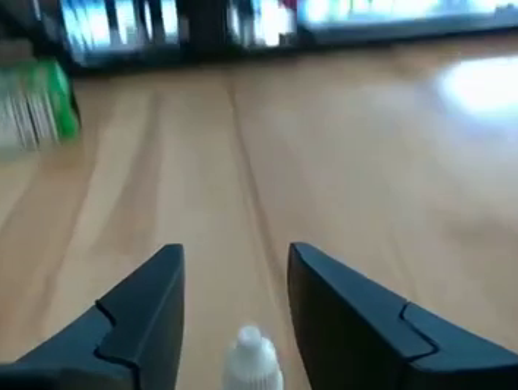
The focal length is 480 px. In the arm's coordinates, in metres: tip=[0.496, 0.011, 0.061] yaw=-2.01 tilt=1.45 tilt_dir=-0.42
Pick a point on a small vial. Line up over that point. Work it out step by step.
Small vial: at (249, 381)
Spot straight below the gripper: (257, 361)
Gap right in the picture ≈ -0.003 m
Gap up in the picture ≈ -0.003 m
Picture right, in the arm's axes = (cos(yaw), sin(yaw)) = (cos(-2.01), sin(-2.01)) = (-0.425, -0.905)
Picture up, in the arm's axes = (-sin(yaw), cos(yaw)) = (0.905, -0.425)
Move = gap right × picture right + gap up × picture up = -0.003 × (-0.425, -0.905) + (-0.003) × (0.905, -0.425) = (-0.001, 0.004) m
Target = tip + move = (0.496, 0.011) + (-0.001, 0.004) = (0.495, 0.015) m
Length of the move = √((-0.001)² + 0.004²) = 0.004 m
Already lined up (within 0.02 m)? 0.004 < 0.02, so yes
